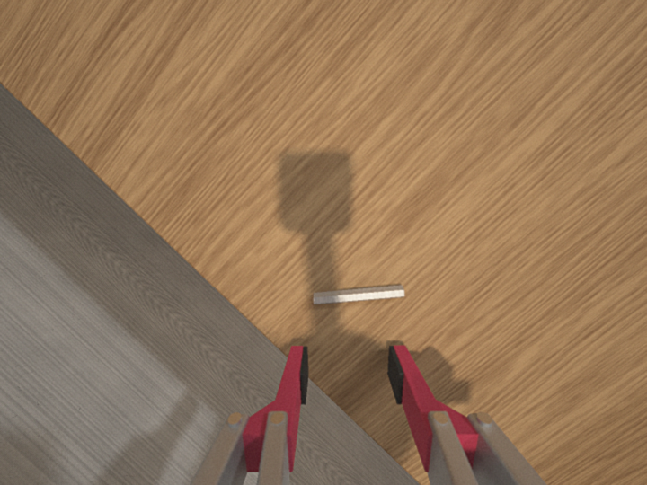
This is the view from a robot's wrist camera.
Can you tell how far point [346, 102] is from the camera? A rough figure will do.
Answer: It's roughly 12cm from the lens.
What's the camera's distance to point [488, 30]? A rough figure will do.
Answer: Somewhere near 11cm.
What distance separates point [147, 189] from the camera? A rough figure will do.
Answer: Looks like 14cm.
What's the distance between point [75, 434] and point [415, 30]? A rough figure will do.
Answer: roughly 31cm
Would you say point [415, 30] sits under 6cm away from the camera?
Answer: no
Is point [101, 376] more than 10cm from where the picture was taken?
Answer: yes
